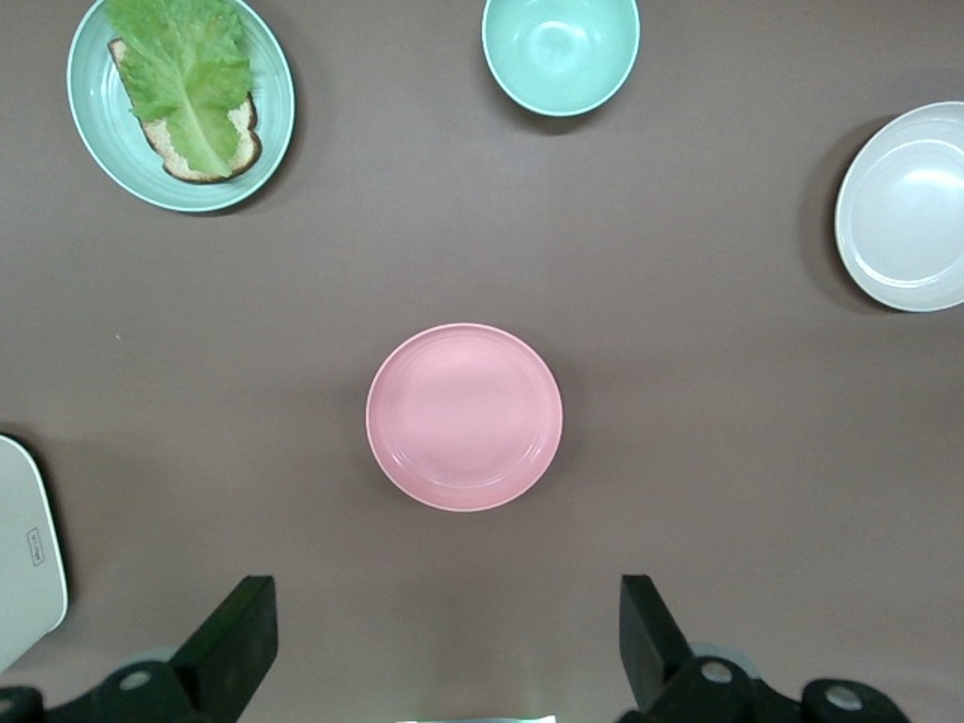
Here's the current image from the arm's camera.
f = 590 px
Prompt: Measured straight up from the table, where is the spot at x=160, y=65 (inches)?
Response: 1.2 inches

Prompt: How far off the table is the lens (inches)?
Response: 23.1 inches

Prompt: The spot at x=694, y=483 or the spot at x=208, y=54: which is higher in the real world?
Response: the spot at x=208, y=54

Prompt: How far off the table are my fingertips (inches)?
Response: 17.3 inches

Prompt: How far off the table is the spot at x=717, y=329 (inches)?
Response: 0.0 inches

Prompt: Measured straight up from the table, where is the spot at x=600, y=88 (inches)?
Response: 0.9 inches

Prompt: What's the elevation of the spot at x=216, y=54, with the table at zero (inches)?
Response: 1.3 inches

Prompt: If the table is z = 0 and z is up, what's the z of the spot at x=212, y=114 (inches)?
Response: 1.1 inches

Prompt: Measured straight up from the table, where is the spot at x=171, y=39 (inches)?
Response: 1.2 inches

